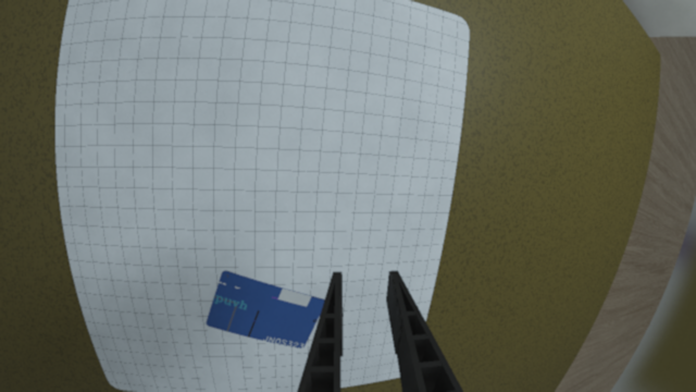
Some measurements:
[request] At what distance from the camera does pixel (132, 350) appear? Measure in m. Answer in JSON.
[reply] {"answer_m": 0.209}
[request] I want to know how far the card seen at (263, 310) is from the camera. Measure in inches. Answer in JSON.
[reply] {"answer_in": 9.2}
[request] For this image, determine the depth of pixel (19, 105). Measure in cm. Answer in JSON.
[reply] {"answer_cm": 13.9}
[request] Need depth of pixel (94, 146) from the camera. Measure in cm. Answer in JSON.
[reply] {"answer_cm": 16.8}
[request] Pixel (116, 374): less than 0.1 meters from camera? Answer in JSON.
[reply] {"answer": false}
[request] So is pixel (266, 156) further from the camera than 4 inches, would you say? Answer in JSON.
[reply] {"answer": true}
